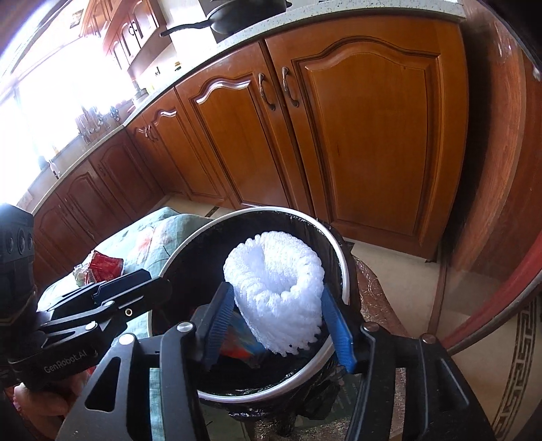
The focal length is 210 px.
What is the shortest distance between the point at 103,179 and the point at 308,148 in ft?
4.73

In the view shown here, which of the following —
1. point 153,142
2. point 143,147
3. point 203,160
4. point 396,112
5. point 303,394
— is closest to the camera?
point 303,394

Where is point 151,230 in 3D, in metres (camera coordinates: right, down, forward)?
(-0.230, -0.005, 0.341)

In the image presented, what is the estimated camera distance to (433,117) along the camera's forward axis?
29.4 cm

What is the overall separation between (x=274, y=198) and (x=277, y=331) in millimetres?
717

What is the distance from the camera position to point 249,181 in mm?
815

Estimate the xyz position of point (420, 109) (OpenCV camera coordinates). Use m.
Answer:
(0.302, -0.256, 0.300)

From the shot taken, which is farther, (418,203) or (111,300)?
(418,203)

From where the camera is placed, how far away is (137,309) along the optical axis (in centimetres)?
10.2

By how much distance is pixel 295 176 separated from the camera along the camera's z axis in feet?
2.17

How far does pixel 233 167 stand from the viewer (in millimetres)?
804

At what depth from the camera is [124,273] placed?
28.1cm

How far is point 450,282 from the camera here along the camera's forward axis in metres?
0.49

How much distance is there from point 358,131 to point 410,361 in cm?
49.5

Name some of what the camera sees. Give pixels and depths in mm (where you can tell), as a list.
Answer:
- white foam net (274, 291)
- lined bin (340, 267): 155 mm

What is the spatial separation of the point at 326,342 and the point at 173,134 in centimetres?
106.0

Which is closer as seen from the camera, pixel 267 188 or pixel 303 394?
pixel 303 394

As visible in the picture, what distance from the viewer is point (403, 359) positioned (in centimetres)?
6.2
